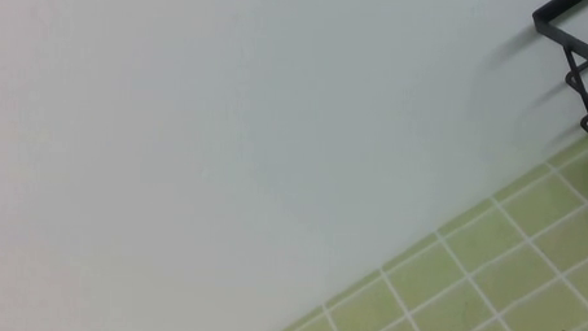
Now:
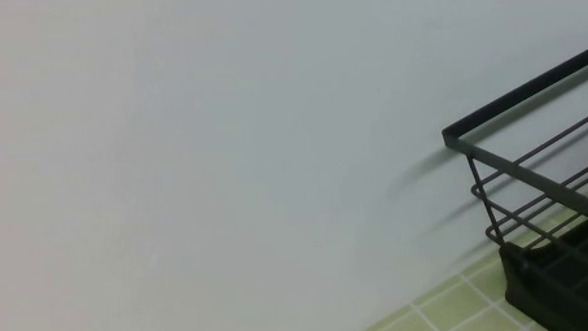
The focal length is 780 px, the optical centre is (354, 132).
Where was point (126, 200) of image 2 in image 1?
[164, 123]
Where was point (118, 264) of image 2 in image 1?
[164, 189]
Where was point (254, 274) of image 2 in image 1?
[316, 185]
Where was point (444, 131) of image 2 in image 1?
[535, 14]
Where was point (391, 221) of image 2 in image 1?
[470, 116]
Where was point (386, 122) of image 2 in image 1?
[464, 7]
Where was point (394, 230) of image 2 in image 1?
[473, 125]
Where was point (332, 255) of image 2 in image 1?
[402, 157]
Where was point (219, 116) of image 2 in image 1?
[263, 20]
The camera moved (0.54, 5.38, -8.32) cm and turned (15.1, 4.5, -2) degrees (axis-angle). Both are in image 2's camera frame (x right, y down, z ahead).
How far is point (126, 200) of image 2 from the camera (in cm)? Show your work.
In image 1: (164, 123)
Lens distortion: small
Without the rotation = (164, 123) rotated by (-15.1, -4.5, 2) degrees = (87, 327)
Disparity in y = 327 − 200 = 127 px
Pixels from centre = 327 − 132 = 195 px
Depth = (focal length × move down − pixels from centre × move ahead) / disparity = (780 × 5.38 − 195 × (-8.32)) / 127 = (4196.4 − (-1622.4)) / 127 = 5818.8 / 127 = 45.8 cm
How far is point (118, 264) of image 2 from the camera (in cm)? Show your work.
In image 1: (164, 189)
Lens distortion: small
Without the rotation = (164, 189) rotated by (-15.1, -4.5, 2) degrees = (79, 400)
Disparity in y = 400 − 264 = 136 px
Pixels from centre = 400 − 132 = 268 px
Depth = (focal length × move down − pixels from centre × move ahead) / disparity = (780 × 5.38 − 268 × (-8.32)) / 136 = (4196.4 − (-2229.76)) / 136 = 6426.16 / 136 = 47.3 cm
